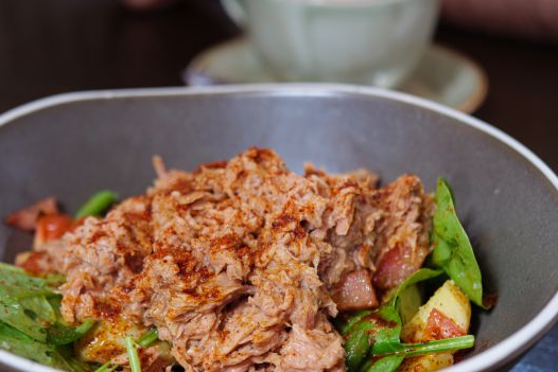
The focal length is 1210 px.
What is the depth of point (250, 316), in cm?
33.2
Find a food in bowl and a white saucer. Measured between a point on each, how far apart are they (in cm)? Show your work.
Food in bowl: at (238, 284), depth ≈ 33.6 cm
White saucer: at (423, 83), depth ≈ 59.5 cm
Gap across the image ≈ 13.1 cm
Depth gap = 59.5 - 33.6 = 25.9 cm
Total distance = √(gap across the image² + depth gap²) = √(13.1² + 25.9²) = 29.0 cm
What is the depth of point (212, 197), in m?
0.371
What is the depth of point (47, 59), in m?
0.692
